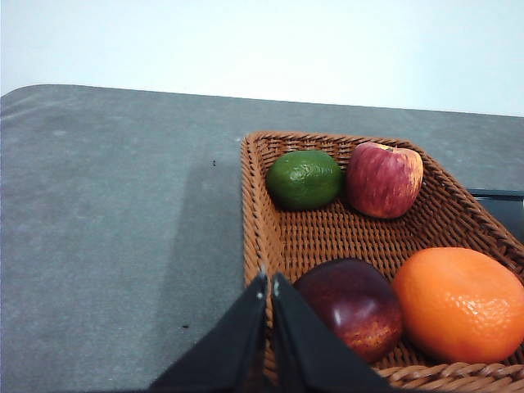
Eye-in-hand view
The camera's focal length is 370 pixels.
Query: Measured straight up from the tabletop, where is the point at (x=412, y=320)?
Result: Roughly 4.4 cm
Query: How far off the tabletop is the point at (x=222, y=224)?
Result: Roughly 0.0 cm
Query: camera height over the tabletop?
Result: Roughly 21.3 cm
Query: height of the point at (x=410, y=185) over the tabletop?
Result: Roughly 6.0 cm
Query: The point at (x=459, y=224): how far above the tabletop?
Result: Roughly 4.7 cm
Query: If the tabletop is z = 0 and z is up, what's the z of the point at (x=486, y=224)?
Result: Roughly 6.1 cm
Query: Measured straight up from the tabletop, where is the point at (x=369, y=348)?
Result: Roughly 5.2 cm
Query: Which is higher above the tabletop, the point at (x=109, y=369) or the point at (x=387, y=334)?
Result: The point at (x=387, y=334)
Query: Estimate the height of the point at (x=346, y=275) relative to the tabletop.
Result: Roughly 7.2 cm
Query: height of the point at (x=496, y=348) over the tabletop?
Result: Roughly 5.1 cm
